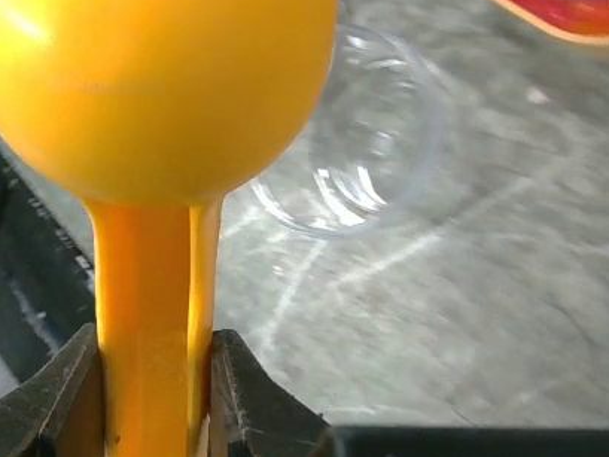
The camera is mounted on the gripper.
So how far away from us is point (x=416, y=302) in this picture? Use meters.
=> Depth: 0.303 m.
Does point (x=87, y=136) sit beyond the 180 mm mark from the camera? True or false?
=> False.
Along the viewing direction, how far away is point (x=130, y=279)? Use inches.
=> It's about 4.5 in away.
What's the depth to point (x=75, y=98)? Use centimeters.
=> 8.7 cm, roughly.
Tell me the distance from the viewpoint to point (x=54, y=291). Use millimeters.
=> It's about 424 mm away.
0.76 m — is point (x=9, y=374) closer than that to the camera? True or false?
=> True.
